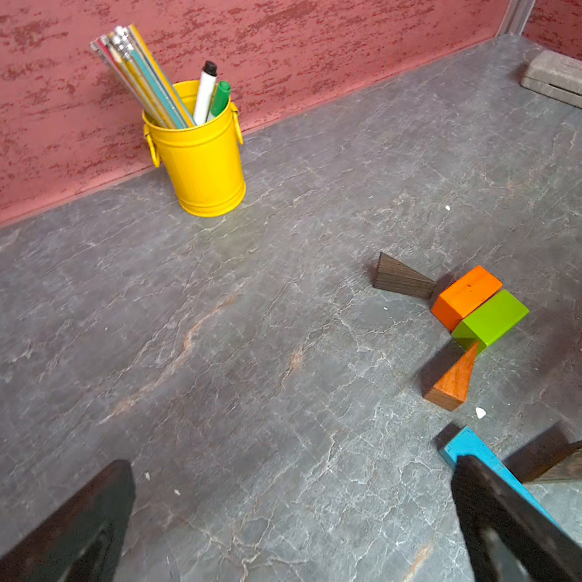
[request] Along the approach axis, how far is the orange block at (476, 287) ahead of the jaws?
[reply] 22.5 centimeters
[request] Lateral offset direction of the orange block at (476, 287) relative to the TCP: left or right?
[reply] right
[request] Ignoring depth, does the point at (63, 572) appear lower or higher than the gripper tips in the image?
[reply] lower
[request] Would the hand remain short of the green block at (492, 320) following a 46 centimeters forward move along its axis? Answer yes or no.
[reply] no
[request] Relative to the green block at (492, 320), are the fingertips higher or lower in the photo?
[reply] lower
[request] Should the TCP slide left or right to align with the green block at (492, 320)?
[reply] right
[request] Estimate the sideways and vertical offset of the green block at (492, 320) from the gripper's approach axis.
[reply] 18.5 centimeters to the right, then 7.3 centimeters down
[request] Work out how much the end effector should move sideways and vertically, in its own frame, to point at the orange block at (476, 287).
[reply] 18.0 centimeters to the right, then 5.6 centimeters down
